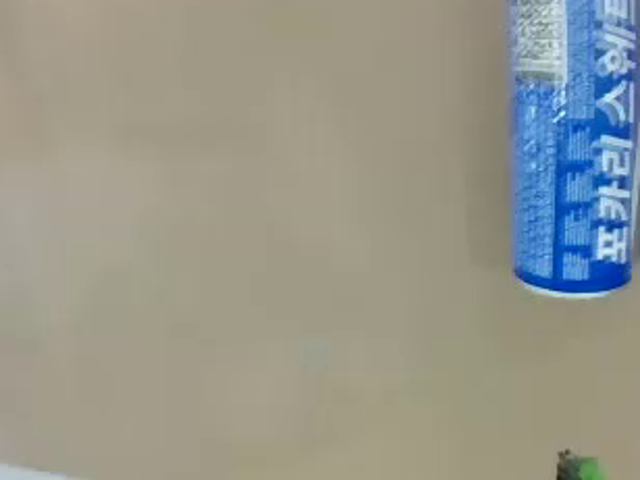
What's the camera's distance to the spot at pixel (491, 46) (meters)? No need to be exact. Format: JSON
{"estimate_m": 0.32}
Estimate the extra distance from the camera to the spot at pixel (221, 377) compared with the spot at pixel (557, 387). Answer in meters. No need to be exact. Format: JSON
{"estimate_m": 0.15}
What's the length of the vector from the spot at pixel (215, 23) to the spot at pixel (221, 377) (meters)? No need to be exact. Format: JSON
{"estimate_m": 0.23}
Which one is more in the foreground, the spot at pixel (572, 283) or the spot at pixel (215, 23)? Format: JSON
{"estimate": "spot at pixel (572, 283)"}
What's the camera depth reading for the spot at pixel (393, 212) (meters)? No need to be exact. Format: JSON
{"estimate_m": 0.38}
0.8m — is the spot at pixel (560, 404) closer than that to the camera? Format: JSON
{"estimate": true}
